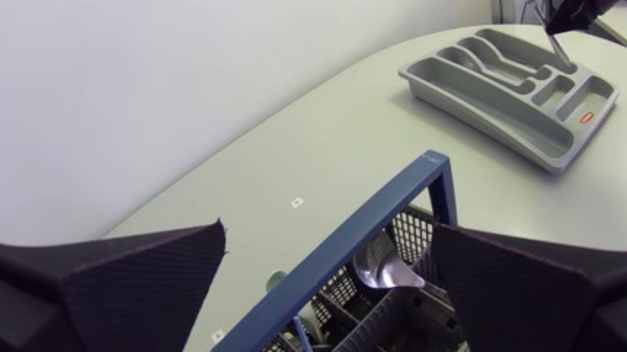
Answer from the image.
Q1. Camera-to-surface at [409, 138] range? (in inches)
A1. 21.0 in

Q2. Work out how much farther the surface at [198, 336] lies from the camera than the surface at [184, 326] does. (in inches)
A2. 12.0 in

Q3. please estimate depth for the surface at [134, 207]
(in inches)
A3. 25.2 in

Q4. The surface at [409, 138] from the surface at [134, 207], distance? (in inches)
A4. 22.6 in

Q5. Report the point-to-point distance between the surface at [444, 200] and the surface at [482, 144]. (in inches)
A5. 11.9 in

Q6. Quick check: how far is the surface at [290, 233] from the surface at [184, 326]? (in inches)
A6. 15.5 in

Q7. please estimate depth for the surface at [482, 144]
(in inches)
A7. 18.4 in

